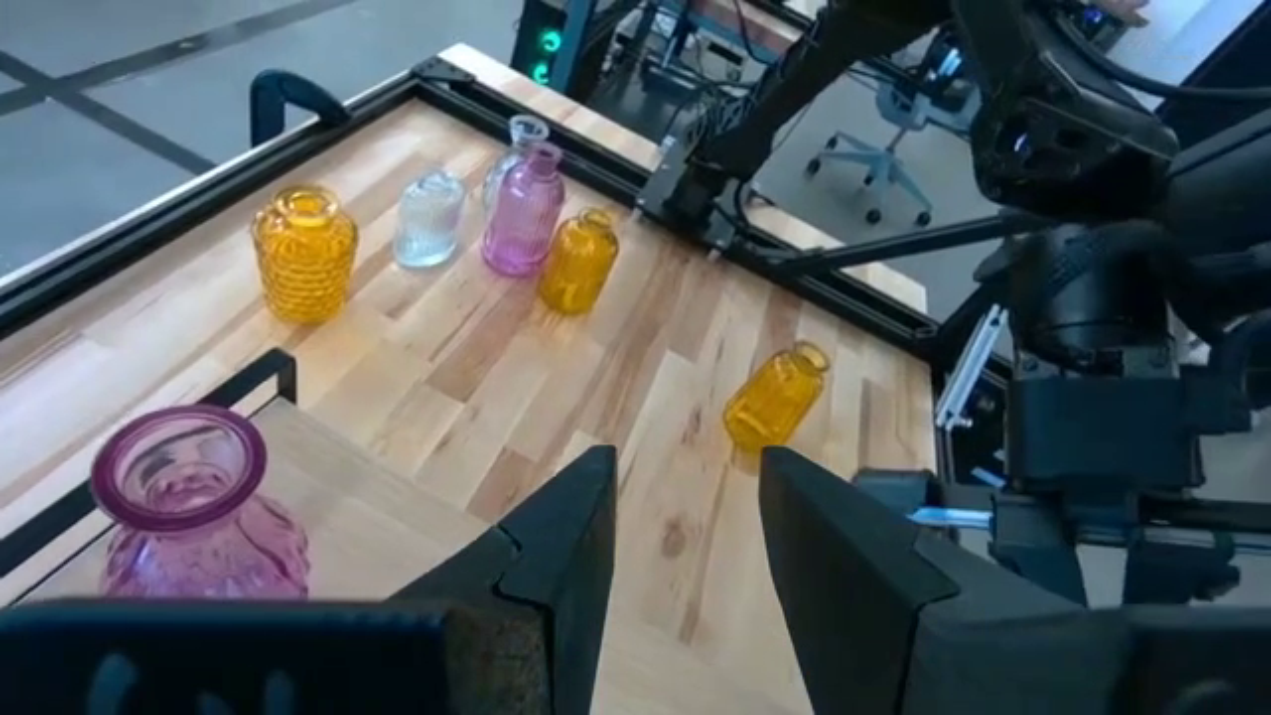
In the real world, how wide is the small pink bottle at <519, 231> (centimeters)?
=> The small pink bottle at <519, 231>: about 5.5 centimeters.
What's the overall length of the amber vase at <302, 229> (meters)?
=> I make the amber vase at <302, 229> about 0.106 meters.
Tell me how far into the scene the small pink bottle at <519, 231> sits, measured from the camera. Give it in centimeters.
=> 61.0 centimeters, roughly.
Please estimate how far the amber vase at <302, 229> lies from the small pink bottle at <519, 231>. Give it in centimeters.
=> It comes to 19.9 centimeters.
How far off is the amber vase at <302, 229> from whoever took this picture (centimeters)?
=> Somewhere near 46.0 centimeters.
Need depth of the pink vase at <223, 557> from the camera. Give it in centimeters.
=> Somewhere near 18.4 centimeters.
